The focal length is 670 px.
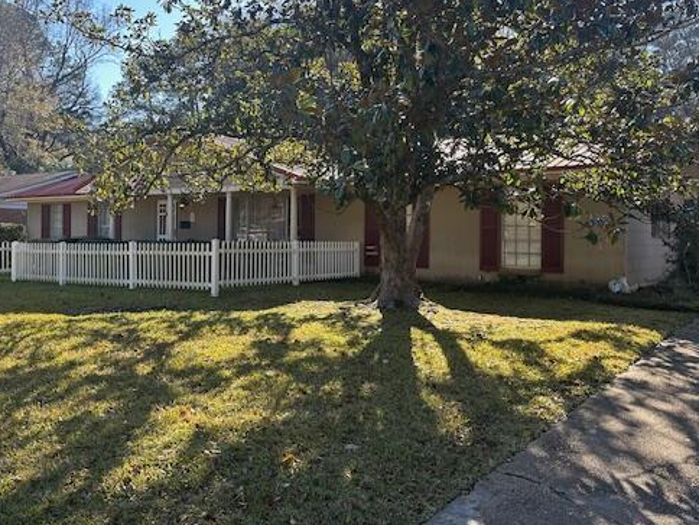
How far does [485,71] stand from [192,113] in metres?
4.35

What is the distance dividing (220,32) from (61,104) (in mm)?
35669

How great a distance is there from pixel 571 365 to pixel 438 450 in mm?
2780

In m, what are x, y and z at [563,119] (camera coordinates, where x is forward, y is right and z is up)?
(7.84, 2.55, 1.70)

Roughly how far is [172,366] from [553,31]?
4.86 m

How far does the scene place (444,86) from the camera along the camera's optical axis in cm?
605

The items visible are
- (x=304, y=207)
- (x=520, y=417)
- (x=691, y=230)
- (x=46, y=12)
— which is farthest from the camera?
(x=304, y=207)

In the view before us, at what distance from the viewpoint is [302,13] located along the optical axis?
799 centimetres

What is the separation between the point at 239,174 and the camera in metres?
11.2

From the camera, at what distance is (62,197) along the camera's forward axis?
68.6ft

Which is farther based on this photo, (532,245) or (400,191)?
(532,245)

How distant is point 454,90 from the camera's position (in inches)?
246

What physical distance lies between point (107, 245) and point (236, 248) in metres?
3.00

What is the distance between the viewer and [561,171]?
11308 mm

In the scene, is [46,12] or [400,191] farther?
[46,12]

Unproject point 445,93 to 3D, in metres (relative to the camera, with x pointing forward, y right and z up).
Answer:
(6.15, 0.90, 1.58)

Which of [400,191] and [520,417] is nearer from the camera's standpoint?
[520,417]

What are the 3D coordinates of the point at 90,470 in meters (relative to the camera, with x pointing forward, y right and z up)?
(3.76, -1.44, -1.15)

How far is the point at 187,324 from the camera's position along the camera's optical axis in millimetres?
8648

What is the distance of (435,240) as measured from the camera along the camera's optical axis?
14.5m

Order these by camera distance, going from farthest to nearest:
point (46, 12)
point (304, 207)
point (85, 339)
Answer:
point (304, 207)
point (46, 12)
point (85, 339)

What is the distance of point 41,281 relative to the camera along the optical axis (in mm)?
14720

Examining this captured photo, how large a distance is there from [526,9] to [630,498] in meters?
4.55
